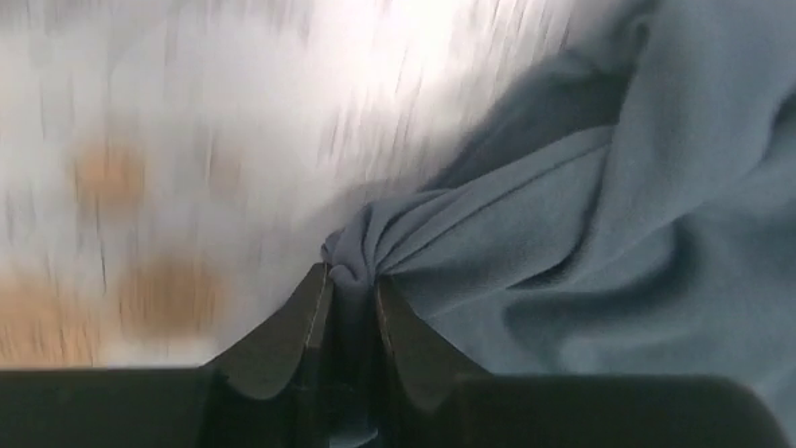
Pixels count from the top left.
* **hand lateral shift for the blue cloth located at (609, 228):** right by 0.07 meters
